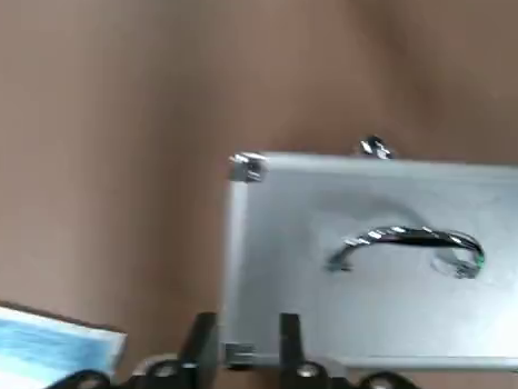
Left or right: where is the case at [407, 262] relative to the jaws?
Right
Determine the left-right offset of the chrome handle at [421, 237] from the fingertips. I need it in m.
0.11 m to the right
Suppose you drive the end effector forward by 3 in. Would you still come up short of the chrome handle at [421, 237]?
Yes
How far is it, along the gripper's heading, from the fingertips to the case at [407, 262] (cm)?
Roughly 16 cm
